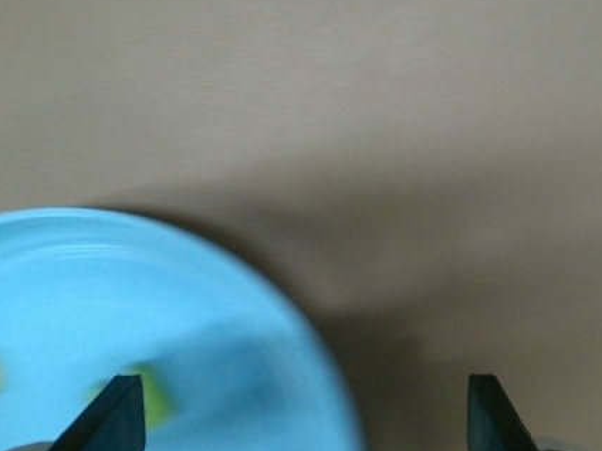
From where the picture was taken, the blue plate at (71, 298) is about 0.203 m away.
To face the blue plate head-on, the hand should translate 0.090 m left and 0.014 m up.
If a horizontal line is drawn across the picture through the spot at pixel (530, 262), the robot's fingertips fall below it.
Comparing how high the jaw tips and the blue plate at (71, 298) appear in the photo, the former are lower.
